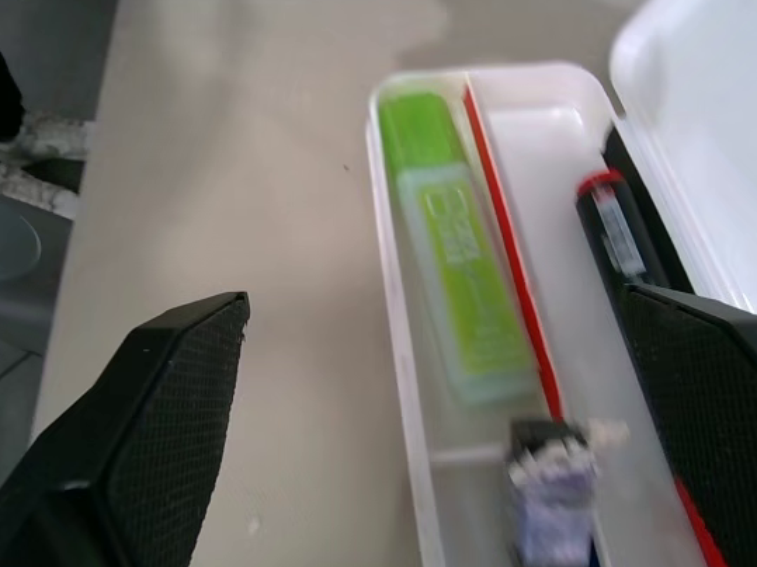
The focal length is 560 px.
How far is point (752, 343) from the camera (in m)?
0.071
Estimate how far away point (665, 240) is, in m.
0.170
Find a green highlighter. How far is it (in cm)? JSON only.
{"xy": [472, 302], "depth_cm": 16.3}
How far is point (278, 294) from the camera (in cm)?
18.0
